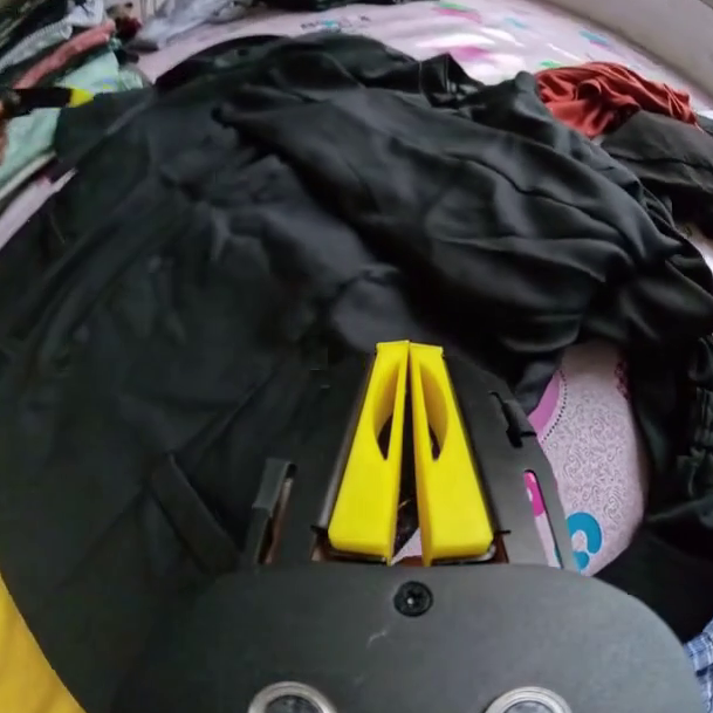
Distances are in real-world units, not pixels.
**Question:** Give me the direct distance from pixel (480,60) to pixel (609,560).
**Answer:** 79.8 cm

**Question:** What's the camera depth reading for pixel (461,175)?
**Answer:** 26.9 cm

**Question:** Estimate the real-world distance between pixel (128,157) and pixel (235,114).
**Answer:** 15.6 cm

